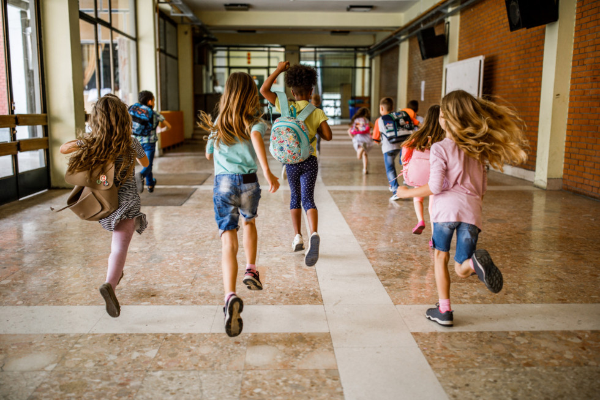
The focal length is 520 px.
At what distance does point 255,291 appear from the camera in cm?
355

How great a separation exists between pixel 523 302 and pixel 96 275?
2998 millimetres

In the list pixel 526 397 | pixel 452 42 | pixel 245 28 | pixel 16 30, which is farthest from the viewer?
pixel 245 28

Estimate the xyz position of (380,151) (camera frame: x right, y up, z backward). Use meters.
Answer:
(2.32, 1.40, -15.02)

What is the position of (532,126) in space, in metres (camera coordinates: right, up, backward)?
(3.96, 1.25, -8.87)

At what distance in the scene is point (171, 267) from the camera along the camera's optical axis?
13.4 feet

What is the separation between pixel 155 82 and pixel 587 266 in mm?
11497

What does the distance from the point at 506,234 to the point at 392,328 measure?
2.76 meters

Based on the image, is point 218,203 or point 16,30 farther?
point 16,30

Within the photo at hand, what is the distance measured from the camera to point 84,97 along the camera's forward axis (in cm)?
816

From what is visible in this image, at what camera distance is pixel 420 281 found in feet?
12.4

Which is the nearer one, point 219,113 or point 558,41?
point 219,113

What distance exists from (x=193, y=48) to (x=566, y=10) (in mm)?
14294

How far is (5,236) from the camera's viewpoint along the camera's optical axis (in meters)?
5.00

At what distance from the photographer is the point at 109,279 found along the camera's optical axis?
3125 millimetres

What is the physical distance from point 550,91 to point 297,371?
7072 millimetres

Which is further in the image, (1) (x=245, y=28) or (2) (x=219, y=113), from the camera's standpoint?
(1) (x=245, y=28)

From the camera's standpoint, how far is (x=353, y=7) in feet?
54.6

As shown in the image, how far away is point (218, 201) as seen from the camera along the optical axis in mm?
2984

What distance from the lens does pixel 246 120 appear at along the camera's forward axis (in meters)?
2.96

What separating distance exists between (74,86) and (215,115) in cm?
504

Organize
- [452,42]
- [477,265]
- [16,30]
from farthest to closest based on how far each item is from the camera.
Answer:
[452,42] > [16,30] > [477,265]

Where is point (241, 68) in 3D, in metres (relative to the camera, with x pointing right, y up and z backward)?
(-2.84, 6.39, -25.27)
